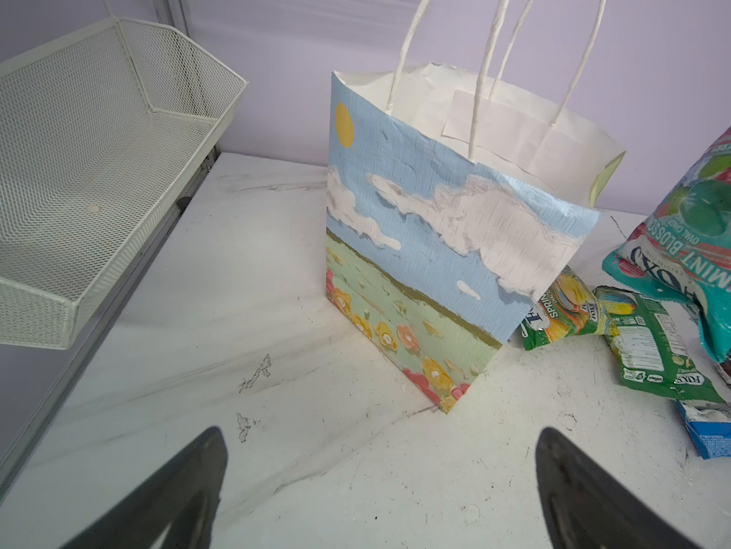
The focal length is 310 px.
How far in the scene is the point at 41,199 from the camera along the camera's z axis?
0.983ft

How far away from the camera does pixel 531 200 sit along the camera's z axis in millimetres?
166

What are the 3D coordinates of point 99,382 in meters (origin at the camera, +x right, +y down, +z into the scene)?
(-0.279, 0.106, 0.343)

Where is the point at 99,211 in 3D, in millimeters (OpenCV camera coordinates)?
(-256, -57, 313)

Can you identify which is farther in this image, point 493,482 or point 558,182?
point 493,482

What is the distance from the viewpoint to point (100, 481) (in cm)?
29.2

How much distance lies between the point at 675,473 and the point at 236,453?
48.9cm

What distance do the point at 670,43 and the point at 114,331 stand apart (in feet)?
2.92

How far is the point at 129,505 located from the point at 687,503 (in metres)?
0.51

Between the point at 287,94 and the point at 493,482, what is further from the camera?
the point at 287,94

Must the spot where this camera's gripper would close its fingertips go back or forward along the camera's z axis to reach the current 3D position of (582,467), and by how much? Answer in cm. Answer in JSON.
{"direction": "back", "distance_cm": 2.3}

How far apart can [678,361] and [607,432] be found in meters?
0.16

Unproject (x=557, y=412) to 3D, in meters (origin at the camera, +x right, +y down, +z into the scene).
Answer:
(0.238, 0.159, 0.368)

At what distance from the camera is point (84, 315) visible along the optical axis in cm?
20.8

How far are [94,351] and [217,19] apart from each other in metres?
0.49

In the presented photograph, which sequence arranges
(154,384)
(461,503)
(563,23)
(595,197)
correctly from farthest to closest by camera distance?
(563,23), (154,384), (461,503), (595,197)

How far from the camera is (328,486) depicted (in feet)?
1.00

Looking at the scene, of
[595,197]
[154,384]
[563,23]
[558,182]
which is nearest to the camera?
[595,197]

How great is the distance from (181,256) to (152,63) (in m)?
0.23

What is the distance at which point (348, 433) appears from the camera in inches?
13.13

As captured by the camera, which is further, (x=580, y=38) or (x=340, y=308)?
(x=580, y=38)

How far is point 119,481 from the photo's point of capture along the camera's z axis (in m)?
0.29

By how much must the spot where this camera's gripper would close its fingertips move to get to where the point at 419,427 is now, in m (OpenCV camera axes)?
(0.056, 0.110, 0.248)

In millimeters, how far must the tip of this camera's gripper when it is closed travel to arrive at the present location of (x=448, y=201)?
153

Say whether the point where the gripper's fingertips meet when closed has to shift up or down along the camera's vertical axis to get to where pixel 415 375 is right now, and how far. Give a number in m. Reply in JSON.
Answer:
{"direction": "down", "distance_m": 0.061}

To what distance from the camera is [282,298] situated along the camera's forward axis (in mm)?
428

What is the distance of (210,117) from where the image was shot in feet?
1.40
